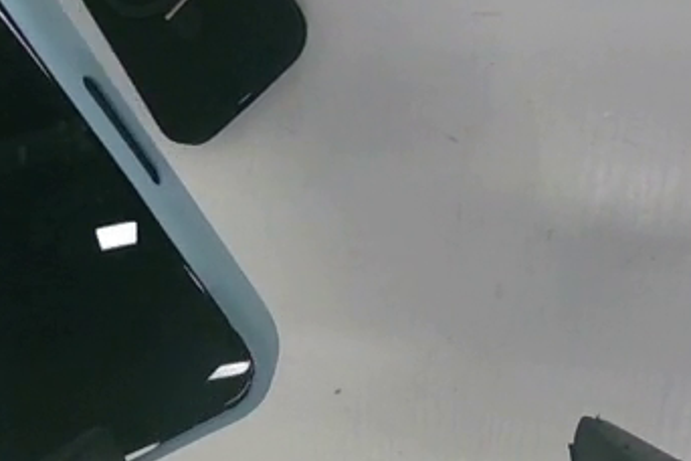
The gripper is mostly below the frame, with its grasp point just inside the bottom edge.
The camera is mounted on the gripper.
Question: depth from camera for the phone at x=199, y=17
Answer in centimetres. Tell me briefly.
Answer: 30.4 centimeters.

